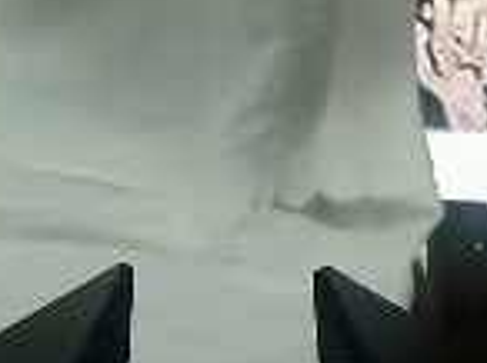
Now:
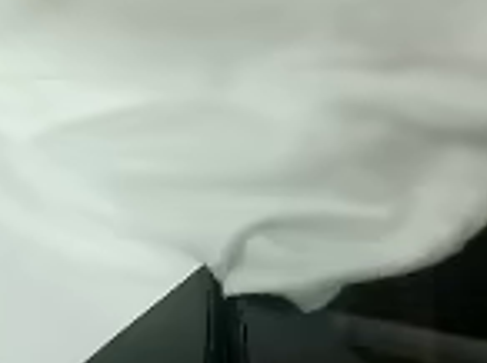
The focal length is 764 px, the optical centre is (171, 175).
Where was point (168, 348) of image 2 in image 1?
on the gripper
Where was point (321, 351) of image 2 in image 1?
on the gripper
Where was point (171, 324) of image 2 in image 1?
on the gripper
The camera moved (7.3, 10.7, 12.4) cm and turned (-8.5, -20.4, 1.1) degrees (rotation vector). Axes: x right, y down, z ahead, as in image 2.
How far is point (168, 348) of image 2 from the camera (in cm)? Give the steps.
Same point in image 1: it moves with the camera, so can't triangulate
Depth by eye ≈ 12.1 cm
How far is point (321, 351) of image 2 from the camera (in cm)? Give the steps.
Same point in image 1: it moves with the camera, so can't triangulate
Depth by eye ≈ 12.1 cm
